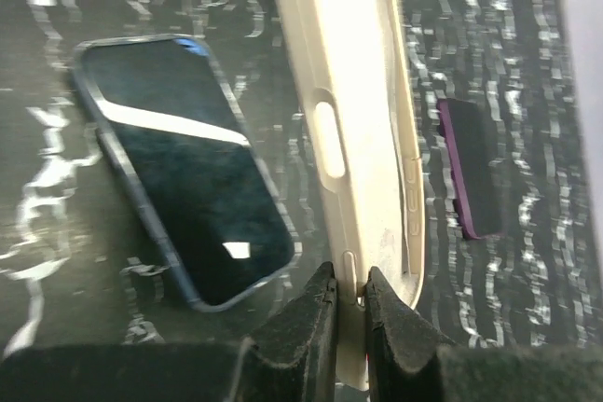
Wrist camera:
Would the phone at (155, 93) make it through a 2 inches-wide passage? Yes or no?
No
The length of the phone at (155, 93) is what, in inches? Round it. Just the number.
6
How far is the phone at (155, 93) from me, looking through this camera, in inches? Round it. Just the number.
8
